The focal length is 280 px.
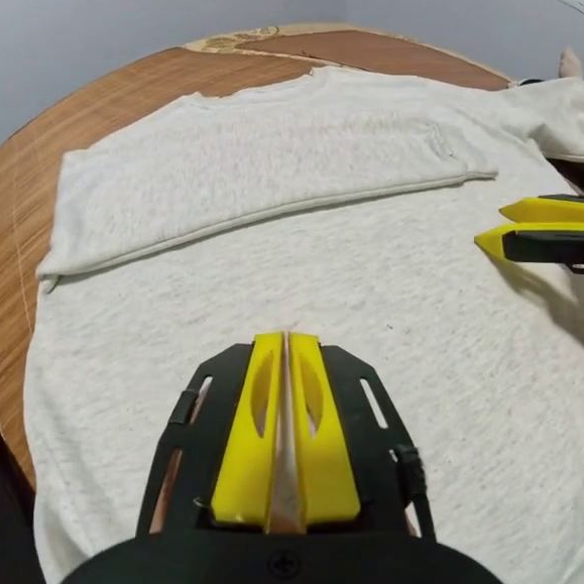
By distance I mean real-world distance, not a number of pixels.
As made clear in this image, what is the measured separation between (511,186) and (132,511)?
1.776 ft

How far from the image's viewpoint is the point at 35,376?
0.184 meters

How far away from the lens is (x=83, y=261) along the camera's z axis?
0.243 metres

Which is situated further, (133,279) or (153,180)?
(153,180)

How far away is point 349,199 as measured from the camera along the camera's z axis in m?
0.288

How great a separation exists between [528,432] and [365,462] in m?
0.187

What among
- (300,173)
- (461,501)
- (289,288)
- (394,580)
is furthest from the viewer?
(300,173)

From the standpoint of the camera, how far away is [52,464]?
142 millimetres

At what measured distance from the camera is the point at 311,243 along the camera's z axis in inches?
10.24

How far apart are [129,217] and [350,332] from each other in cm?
25.6

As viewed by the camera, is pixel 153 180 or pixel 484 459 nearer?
pixel 484 459

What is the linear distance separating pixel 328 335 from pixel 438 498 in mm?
137

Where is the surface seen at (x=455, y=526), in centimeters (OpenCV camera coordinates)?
(10.7, 14.2, 12.1)

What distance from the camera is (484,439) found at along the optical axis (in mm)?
153

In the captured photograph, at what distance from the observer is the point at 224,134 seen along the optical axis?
0.379 m

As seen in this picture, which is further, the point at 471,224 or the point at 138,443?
the point at 471,224

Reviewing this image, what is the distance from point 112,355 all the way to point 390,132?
0.428 meters

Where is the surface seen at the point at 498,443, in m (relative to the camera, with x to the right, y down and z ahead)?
(0.148, 0.099, 0.150)

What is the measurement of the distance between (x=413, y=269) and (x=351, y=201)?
0.102 m

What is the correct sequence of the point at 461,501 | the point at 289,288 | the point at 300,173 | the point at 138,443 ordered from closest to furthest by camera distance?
1. the point at 461,501
2. the point at 138,443
3. the point at 289,288
4. the point at 300,173

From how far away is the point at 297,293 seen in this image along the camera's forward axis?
0.754 ft

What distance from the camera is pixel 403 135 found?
0.359 m

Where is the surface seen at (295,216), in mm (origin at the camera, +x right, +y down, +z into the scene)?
(3, -75, 282)
